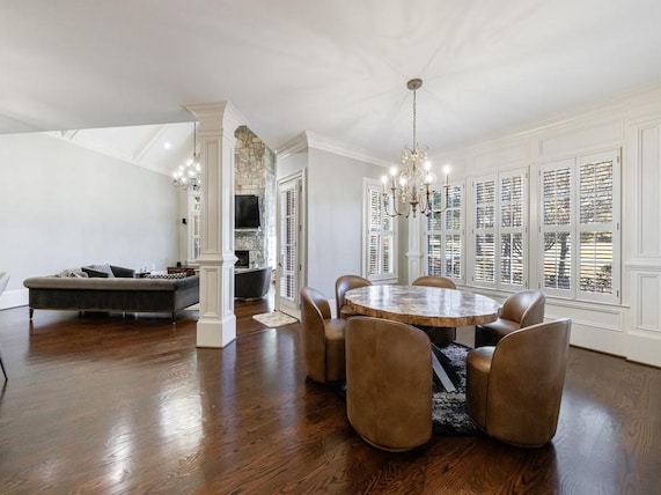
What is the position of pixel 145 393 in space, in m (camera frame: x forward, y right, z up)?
(2.30, -1.48, -1.18)

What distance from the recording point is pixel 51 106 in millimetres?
3358

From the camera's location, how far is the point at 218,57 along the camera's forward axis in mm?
2408

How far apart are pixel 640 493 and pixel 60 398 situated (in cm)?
371

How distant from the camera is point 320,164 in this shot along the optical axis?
4.31 meters

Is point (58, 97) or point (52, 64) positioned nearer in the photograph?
point (52, 64)

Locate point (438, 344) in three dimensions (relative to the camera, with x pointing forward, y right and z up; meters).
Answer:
(3.28, 1.25, -1.12)

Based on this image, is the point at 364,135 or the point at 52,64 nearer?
the point at 52,64

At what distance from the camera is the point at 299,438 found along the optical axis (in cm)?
176

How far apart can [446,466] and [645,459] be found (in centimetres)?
114

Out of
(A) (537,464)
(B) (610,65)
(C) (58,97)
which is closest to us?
(A) (537,464)

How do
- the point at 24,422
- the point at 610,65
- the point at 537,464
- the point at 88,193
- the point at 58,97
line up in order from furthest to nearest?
the point at 88,193 > the point at 58,97 > the point at 610,65 > the point at 24,422 > the point at 537,464

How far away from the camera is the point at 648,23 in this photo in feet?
6.49

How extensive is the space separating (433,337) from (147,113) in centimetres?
434

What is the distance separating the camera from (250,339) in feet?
11.8

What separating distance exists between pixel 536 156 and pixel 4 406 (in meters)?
5.82

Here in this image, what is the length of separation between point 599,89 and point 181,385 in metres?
4.91

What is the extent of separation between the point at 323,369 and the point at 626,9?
334 centimetres

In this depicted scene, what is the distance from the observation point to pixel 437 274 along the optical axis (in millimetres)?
4878

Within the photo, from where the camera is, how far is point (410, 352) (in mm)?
1565

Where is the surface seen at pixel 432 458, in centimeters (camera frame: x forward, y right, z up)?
(160, 58, -120)

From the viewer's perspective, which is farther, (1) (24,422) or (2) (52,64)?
(2) (52,64)

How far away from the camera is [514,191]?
12.8ft
